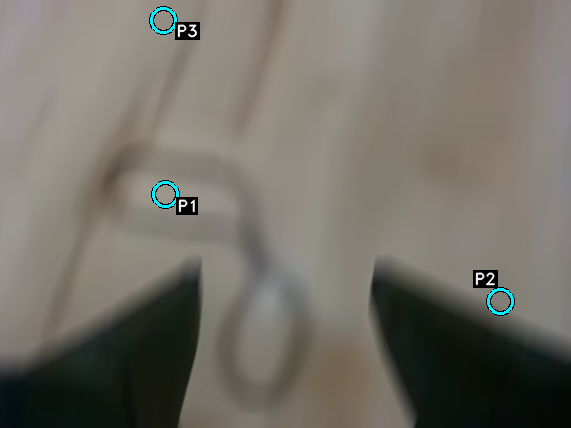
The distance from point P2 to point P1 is 17cm.
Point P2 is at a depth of 20cm.
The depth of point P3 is 21cm.
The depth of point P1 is 18cm.
